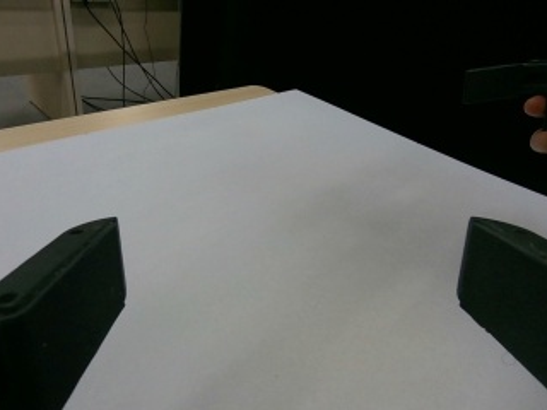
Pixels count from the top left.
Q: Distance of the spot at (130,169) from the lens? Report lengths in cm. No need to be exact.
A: I'd estimate 39 centimetres.
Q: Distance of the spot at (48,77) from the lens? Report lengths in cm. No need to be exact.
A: I'd estimate 166 centimetres.
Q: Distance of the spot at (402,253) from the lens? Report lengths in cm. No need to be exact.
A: I'd estimate 35 centimetres.
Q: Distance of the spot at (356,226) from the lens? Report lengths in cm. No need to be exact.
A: I'd estimate 38 centimetres.
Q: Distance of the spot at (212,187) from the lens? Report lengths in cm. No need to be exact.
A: I'd estimate 39 centimetres.
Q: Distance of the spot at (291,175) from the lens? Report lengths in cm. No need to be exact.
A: I'd estimate 44 centimetres.
